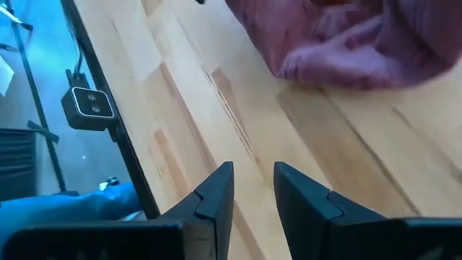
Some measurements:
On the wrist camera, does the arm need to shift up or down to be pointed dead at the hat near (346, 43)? Up, in its own frame.
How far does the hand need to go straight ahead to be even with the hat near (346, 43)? Close to 9.8 cm.
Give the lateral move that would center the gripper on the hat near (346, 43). That's 7.6 cm right.
